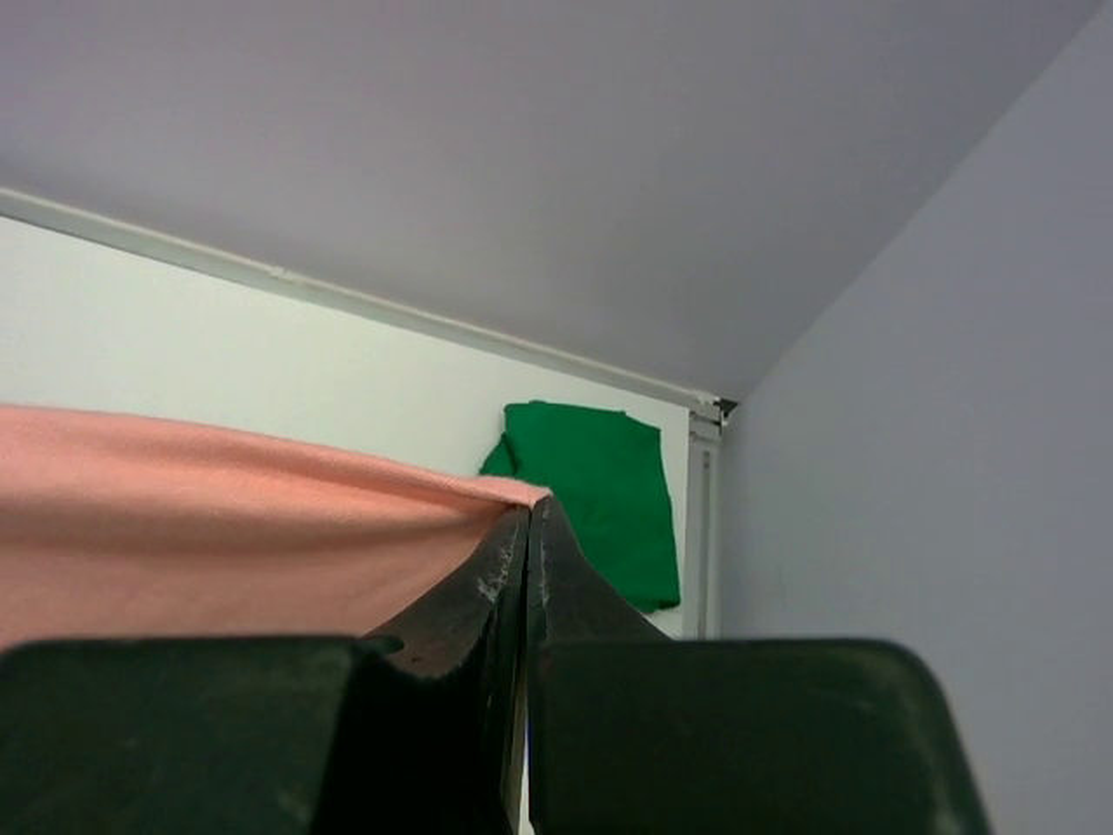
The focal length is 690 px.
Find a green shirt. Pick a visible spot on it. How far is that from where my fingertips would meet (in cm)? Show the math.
Where the fingertips would meet: at (536, 511), depth ≈ 14.9 cm
Green shirt: at (592, 496), depth ≈ 66.5 cm
Forward = object depth − fingertip depth = 66.5 − 14.9 = 51.6 cm
Right of the fingertips ≈ 3.6 cm
Down from the fingertips ≈ 5.2 cm
Distance = √(forward² + right² + down²) = √(51.6² + 3.6² + 5.2²) = 52.0 cm
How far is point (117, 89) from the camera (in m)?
0.58
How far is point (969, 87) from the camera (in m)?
0.48
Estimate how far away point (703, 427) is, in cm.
81.7
